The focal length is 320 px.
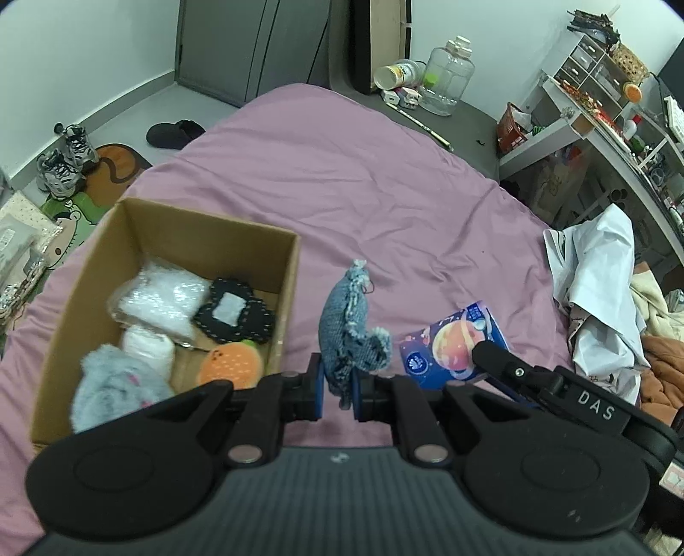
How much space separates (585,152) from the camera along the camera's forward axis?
640mm

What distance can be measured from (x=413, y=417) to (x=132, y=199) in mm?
245

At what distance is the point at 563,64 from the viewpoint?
50.0 centimetres

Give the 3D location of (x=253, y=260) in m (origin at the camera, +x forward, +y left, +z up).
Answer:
(0.254, 0.069, 0.020)

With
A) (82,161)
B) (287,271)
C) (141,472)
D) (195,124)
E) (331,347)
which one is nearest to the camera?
(141,472)

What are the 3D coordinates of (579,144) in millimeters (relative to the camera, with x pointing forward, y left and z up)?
(644, -686, 401)

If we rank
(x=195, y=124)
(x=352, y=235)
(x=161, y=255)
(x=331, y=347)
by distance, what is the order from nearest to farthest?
(x=331, y=347) < (x=161, y=255) < (x=352, y=235) < (x=195, y=124)

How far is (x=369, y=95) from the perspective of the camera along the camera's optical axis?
0.65 meters

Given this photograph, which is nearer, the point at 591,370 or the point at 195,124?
the point at 591,370

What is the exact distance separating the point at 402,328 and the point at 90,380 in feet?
0.94

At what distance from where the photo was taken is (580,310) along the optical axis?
395 mm

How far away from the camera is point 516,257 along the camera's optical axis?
17.35 inches

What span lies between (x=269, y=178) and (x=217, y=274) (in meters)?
0.16

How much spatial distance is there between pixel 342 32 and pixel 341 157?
0.38 meters

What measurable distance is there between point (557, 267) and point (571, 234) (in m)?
0.12

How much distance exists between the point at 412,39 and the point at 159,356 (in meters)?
1.06

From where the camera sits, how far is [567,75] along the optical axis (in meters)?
0.52

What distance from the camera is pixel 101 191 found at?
0.78 m

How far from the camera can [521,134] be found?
23.96 inches

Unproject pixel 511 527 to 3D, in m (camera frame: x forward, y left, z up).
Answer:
(0.036, -0.029, -0.041)

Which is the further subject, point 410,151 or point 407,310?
point 410,151

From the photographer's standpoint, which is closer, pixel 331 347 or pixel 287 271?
pixel 331 347

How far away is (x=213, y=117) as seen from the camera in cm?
110.3
